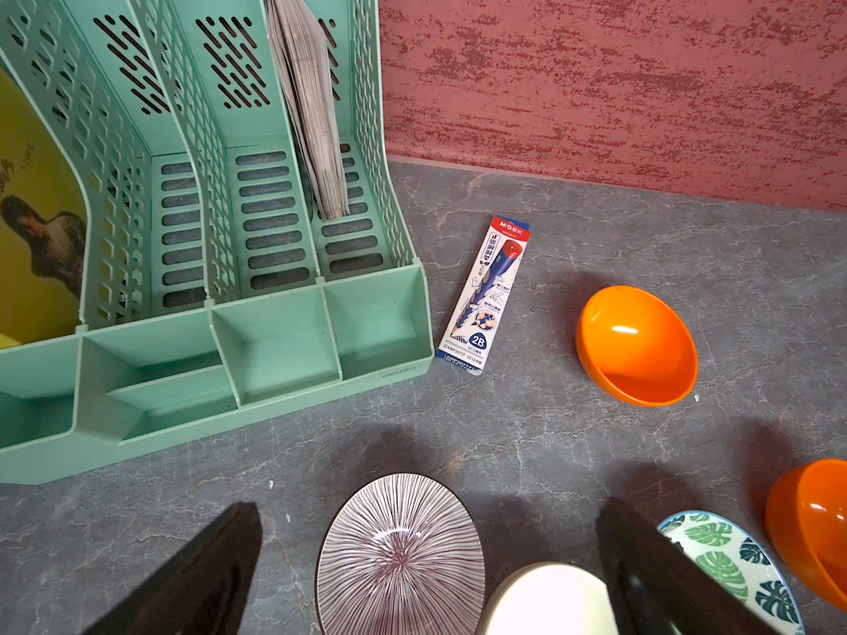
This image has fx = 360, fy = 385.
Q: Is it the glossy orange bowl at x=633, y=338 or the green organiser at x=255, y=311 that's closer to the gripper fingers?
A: The green organiser
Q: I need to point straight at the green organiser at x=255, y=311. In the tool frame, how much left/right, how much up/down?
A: Left 0.133 m, down 0.036 m
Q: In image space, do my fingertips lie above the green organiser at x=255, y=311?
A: No
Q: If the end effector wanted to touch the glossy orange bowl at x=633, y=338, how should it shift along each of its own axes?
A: Right 0.215 m, down 0.100 m, forward 0.258 m
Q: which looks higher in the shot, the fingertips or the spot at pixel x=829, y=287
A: The spot at pixel x=829, y=287
